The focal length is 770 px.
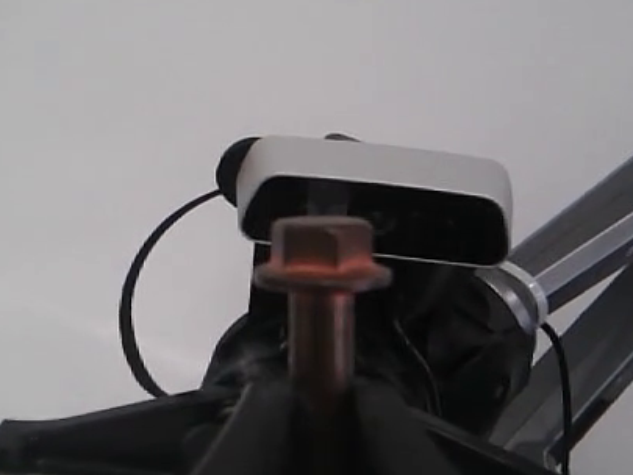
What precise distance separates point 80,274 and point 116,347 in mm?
78

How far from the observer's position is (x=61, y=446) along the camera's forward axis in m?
0.209

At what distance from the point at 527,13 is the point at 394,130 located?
14.8 cm

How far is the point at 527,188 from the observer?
714 mm

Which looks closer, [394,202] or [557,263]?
[394,202]

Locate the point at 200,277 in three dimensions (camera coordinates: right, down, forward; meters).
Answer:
(-0.112, 0.038, 0.743)

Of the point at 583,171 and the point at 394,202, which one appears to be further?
the point at 583,171

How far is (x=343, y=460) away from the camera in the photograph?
0.106 meters

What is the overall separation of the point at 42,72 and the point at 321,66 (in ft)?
0.800

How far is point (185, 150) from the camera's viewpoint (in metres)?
0.699

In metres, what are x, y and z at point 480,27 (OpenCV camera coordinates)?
(0.141, -0.180, 0.664)

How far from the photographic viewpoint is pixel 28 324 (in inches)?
28.42

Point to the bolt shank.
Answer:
(319, 361)

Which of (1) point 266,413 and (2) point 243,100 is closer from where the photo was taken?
(1) point 266,413

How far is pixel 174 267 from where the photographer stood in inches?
29.10

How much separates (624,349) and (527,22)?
0.360m

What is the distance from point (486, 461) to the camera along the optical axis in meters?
0.212

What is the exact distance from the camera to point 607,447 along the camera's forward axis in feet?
2.394
